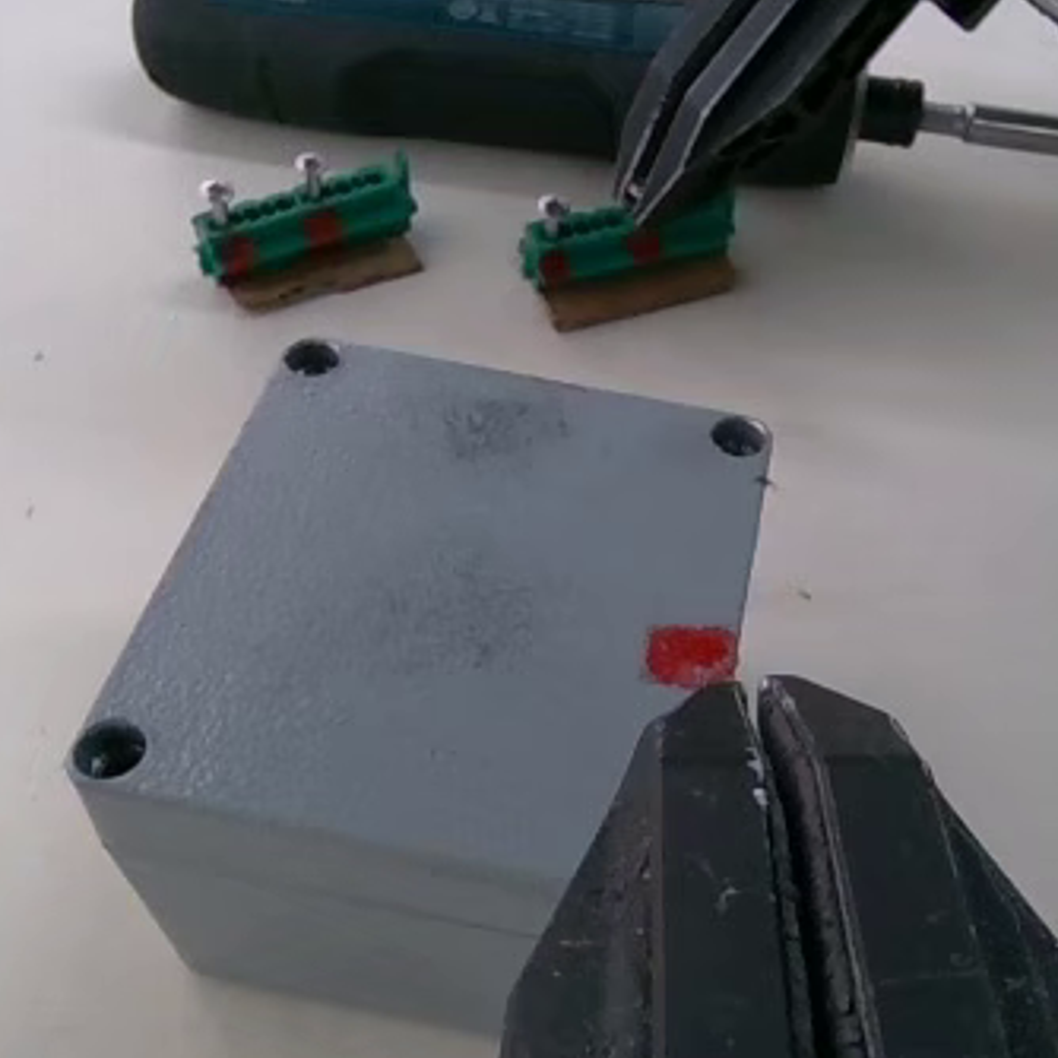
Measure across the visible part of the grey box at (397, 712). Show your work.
Actual size ≈ 9.6 cm
Opposite edges: (252, 980), (574, 387)
Apparent size = √((574 − 252)² + (980 − 387)²) = 675 px
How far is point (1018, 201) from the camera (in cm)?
31.4
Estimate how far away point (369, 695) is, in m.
0.15
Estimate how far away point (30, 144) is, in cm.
30.1
